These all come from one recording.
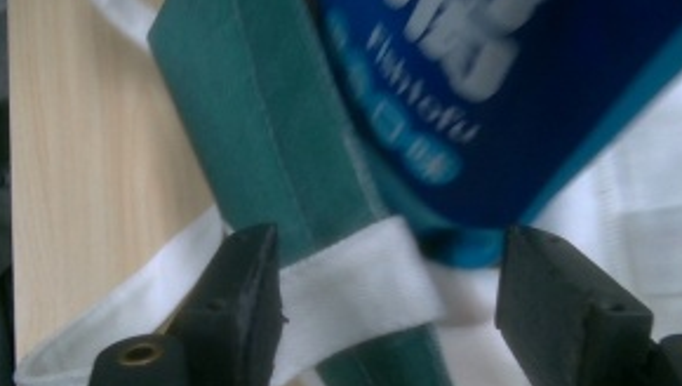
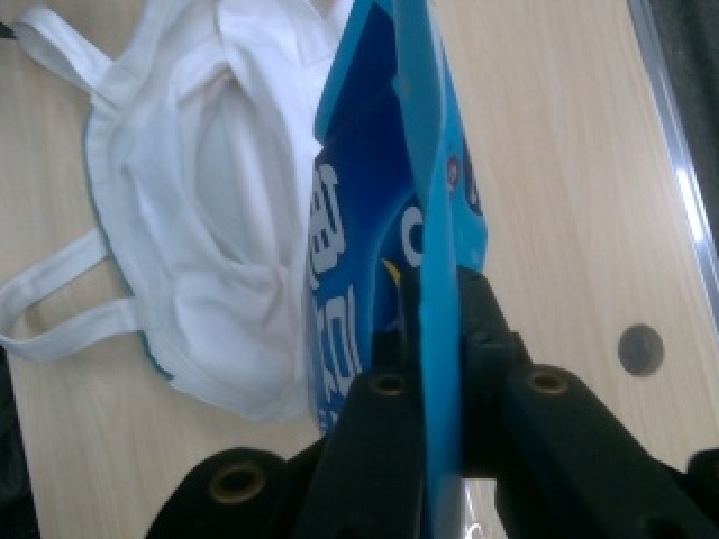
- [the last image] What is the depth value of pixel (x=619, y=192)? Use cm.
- About 45.1cm from the camera.
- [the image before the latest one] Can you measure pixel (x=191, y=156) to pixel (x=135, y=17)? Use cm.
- My estimate is 8.3cm.
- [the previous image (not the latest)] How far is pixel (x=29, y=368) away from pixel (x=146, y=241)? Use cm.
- It comes to 6.7cm.
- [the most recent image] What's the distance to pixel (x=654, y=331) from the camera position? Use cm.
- Around 44.4cm.
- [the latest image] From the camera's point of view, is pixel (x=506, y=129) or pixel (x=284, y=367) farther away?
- My answer is pixel (x=506, y=129).
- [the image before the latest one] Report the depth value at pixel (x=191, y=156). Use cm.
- That's 24.9cm.
